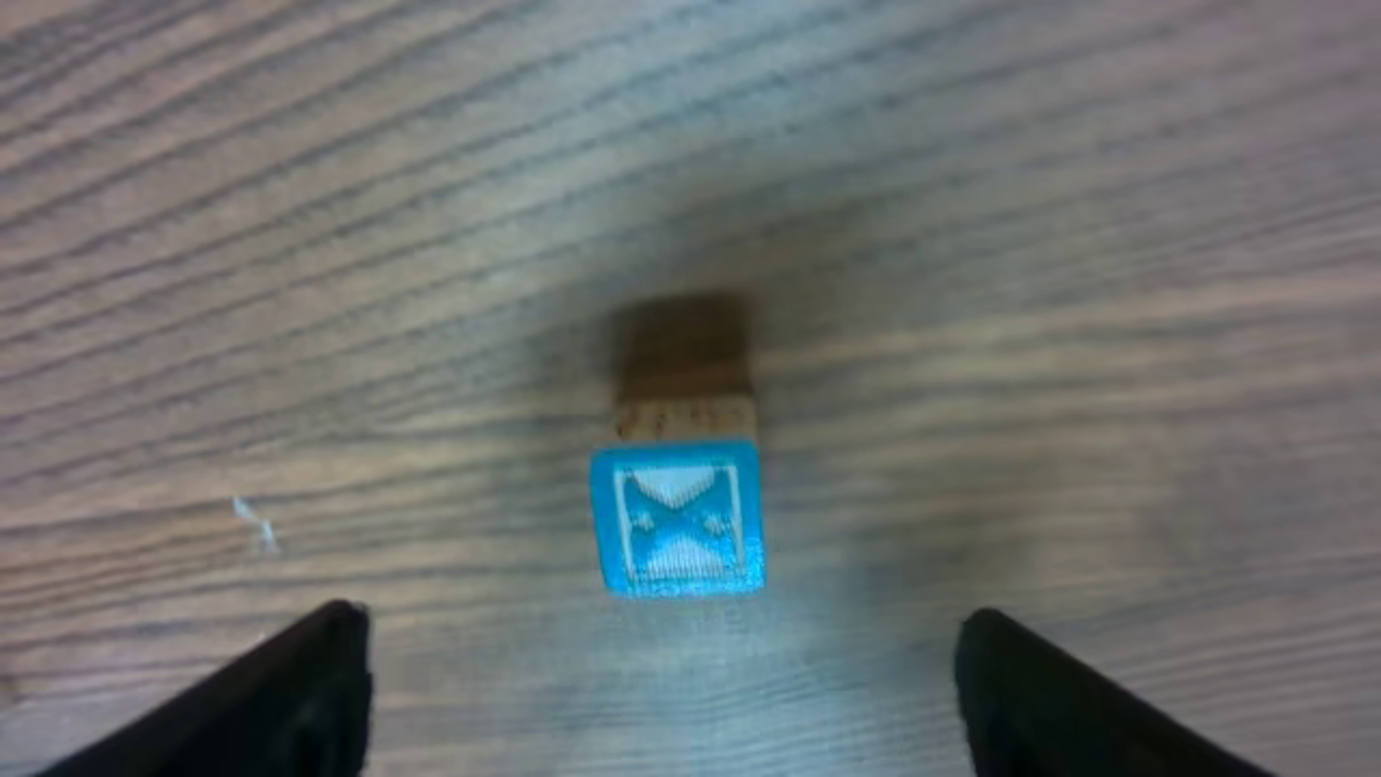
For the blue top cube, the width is 3 cm.
